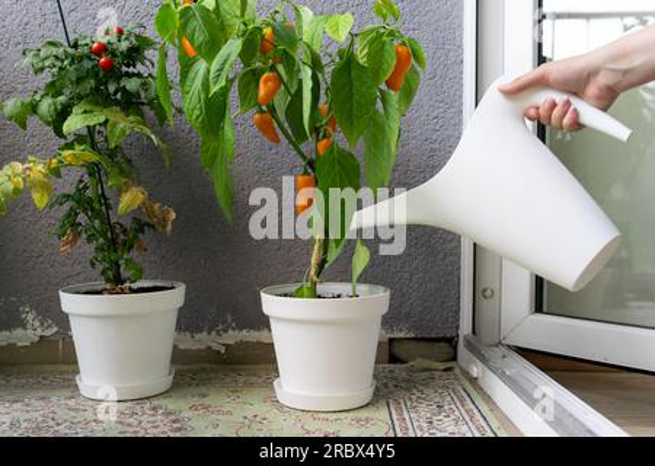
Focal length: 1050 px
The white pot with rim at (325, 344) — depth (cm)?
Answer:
147cm.
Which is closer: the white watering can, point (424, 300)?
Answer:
The white watering can.
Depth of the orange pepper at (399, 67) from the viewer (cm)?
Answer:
142cm.
